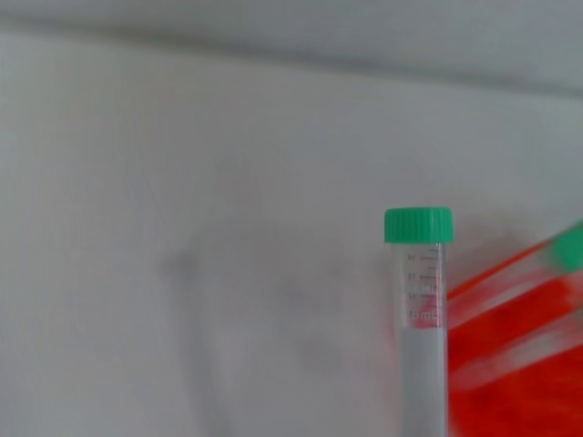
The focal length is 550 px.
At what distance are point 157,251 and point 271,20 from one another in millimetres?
228

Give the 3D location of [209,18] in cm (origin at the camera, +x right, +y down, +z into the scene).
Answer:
(-5.8, -15.6, 43.1)

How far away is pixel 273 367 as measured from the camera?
333 millimetres

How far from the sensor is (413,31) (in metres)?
0.53

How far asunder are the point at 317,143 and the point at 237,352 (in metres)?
0.20

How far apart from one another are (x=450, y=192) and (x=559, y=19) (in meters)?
0.24

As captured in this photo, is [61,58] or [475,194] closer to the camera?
[61,58]

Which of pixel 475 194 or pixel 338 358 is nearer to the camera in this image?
pixel 338 358

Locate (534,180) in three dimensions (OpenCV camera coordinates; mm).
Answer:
(283, -46, 637)

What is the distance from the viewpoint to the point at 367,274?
1.366 ft

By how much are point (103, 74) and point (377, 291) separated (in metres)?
0.24

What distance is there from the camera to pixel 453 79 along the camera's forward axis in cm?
63.7

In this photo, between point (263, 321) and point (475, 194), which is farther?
point (475, 194)

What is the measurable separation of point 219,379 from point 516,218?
0.39 meters

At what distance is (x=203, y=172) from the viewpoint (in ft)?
1.24

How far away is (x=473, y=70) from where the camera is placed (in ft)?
2.08

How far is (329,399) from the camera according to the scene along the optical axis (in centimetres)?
34.3

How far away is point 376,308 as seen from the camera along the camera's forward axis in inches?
15.88

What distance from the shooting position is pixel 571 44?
653mm

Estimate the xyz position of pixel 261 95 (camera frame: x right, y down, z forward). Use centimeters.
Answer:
(-1.9, -10.2, 44.8)

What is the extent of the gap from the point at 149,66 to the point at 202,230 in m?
0.13
